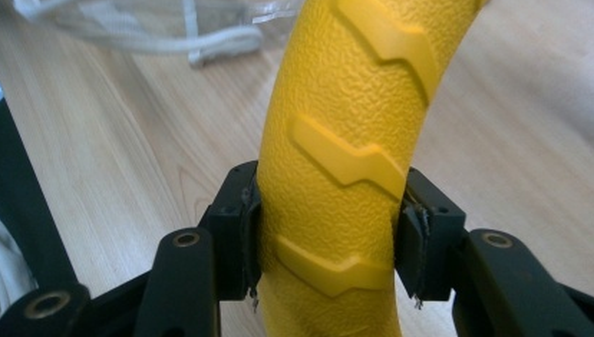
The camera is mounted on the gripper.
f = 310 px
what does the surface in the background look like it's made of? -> It looks like light wood or a wood-grain laminate.
What's the z-distance of the tube near (336, 161) from the camera? -> Roughly 7.0 cm.
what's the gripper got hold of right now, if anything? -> It has a curved yellow tube-like piece with raised zigzag ridges between its jaws.
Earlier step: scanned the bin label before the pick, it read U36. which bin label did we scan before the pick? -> Bin label U36
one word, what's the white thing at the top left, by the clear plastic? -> Cable
